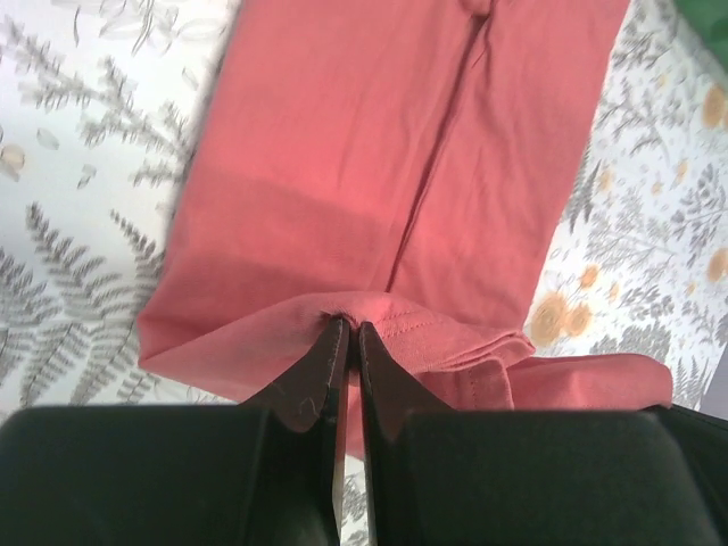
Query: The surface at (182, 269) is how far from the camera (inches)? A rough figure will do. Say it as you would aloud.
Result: eight inches
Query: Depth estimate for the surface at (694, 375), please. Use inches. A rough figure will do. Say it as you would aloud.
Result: twenty-one inches
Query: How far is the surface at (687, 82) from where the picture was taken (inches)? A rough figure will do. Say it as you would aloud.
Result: fifteen inches
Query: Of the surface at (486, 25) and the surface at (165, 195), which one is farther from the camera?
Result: the surface at (486, 25)
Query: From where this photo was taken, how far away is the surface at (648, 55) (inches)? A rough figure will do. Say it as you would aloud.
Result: fourteen inches
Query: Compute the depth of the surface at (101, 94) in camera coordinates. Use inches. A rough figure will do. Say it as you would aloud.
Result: seven inches
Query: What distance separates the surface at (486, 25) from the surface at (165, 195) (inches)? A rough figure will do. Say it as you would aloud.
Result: eight inches
